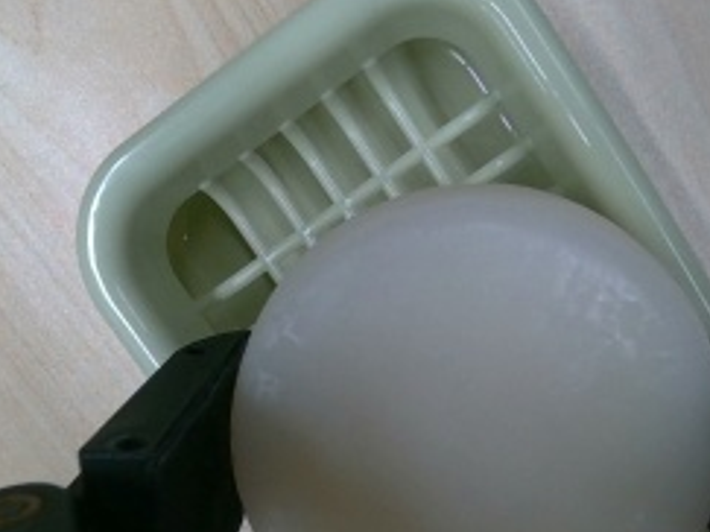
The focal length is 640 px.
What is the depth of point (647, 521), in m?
0.08
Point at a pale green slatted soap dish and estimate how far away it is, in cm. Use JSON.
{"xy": [410, 92], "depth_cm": 11.4}
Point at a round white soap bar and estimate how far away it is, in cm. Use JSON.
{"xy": [477, 422], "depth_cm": 7.5}
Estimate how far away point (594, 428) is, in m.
0.07
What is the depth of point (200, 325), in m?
0.11
